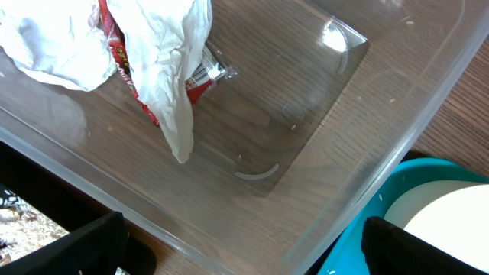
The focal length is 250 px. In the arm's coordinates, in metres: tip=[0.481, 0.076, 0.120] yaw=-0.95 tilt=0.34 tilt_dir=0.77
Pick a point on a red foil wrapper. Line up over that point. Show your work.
Red foil wrapper: pixel (122, 65)
Spot straight below the gripper: (251, 160)
Gap right in the image ≈ -0.092 m
Gap up in the image ≈ 0.074 m
Image right, in the arm's axes = (cos(yaw), sin(yaw)) = (cos(-0.95), sin(-0.95)) = (0.582, -0.813)
Image up, in the arm's axes = (-sin(yaw), cos(yaw)) = (0.813, 0.582)
Move = gap right * image right + gap up * image up = -0.092 * (0.582, -0.813) + 0.074 * (0.813, 0.582) = (0.007, 0.118) m
Target = tip + move = (0.481, 0.076) + (0.007, 0.118) = (0.488, 0.194) m
Length of the move = sqrt(0.007^2 + 0.118^2) = 0.118 m
Lined up before the move (within 0.02 m)? 0.118 >= 0.02, so no
